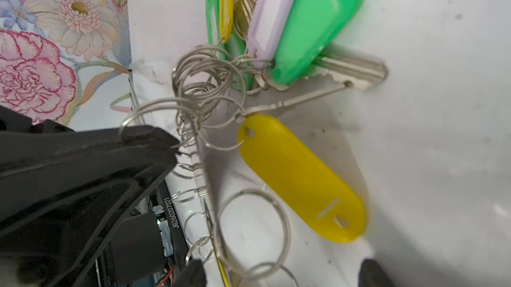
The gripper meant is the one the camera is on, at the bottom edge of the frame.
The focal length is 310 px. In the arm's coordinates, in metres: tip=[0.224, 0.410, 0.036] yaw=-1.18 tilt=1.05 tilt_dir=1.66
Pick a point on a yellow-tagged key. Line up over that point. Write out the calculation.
Yellow-tagged key: pixel (301, 176)
Going straight down, the gripper lands at: (338, 251)
Error right in the image ≈ -0.006 m
Error up in the image ≈ 0.026 m
Image right, in the arm's axes = (cos(yaw), sin(yaw)) = (cos(-1.18), sin(-1.18)) = (0.381, -0.925)
Image up, in the arm's axes = (-sin(yaw), cos(yaw)) = (0.925, 0.381)
Move = error right · image right + error up · image up = -0.006 · (0.381, -0.925) + 0.026 · (0.925, 0.381) = (0.022, 0.015) m
New position = tip + move = (0.224, 0.410) + (0.022, 0.015) = (0.246, 0.425) m
Distance to move = √(0.022² + 0.015²) = 0.027 m
Lined up before moving (within 0.02 m)? 0.027 ≥ 0.02, so no
